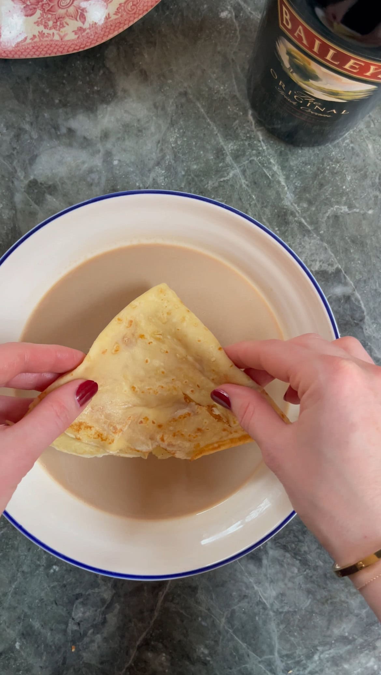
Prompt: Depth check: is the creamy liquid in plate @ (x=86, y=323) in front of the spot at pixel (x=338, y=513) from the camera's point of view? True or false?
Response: False

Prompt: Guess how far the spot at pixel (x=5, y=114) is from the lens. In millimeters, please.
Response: 370

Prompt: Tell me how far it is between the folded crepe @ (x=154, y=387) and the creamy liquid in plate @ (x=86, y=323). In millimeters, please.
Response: 64

